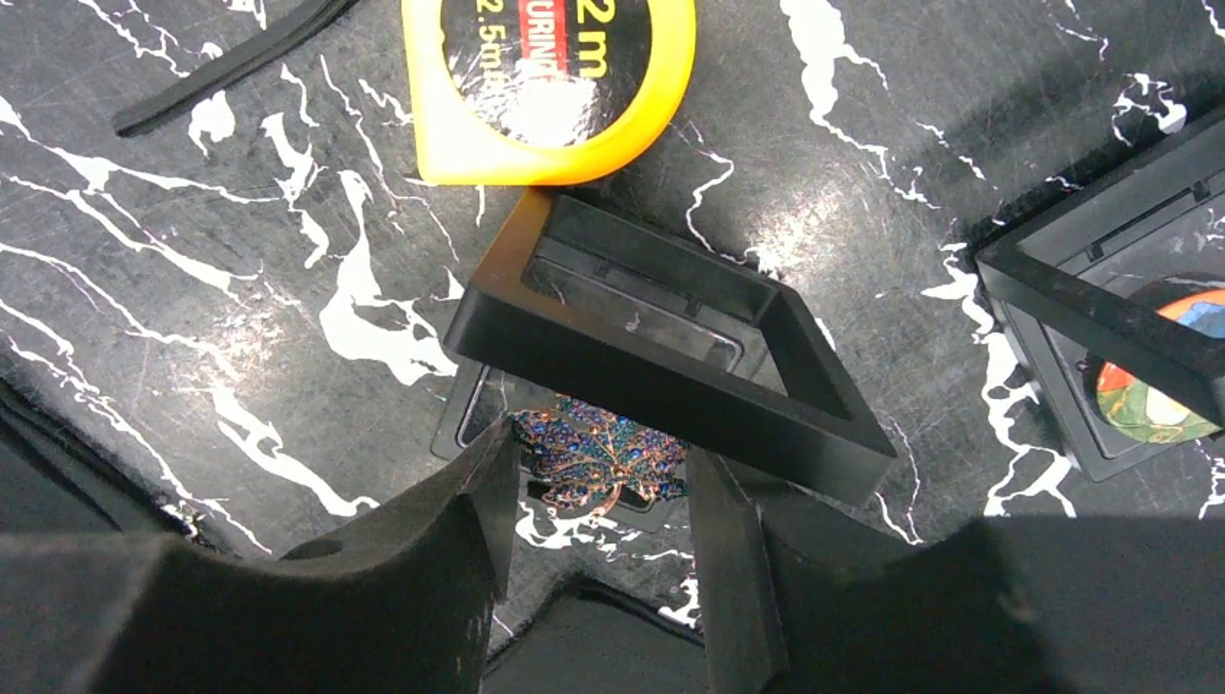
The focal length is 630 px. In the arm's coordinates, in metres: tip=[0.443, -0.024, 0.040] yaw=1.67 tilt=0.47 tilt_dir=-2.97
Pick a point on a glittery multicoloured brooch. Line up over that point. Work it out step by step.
Glittery multicoloured brooch: at (597, 454)
Spot straight below the gripper: (605, 433)
Gap right in the picture: about -0.001 m
Gap up in the picture: about 0.003 m
Picture right, in the arm's axes = (cos(yaw), sin(yaw)) = (cos(1.67), sin(1.67)) = (-0.099, 0.995)
Picture up, in the arm's axes = (-sin(yaw), cos(yaw)) = (-0.995, -0.099)
Move = gap right * picture right + gap up * picture up = -0.001 * (-0.099, 0.995) + 0.003 * (-0.995, -0.099) = (-0.003, -0.001) m
Target = tip + move = (0.443, -0.024) + (-0.003, -0.001) = (0.440, -0.025) m
Distance to move = sqrt((-0.003)^2 + (-0.001)^2) = 0.003 m
Lined up before moving (within 0.02 m)? 0.003 < 0.02, so yes
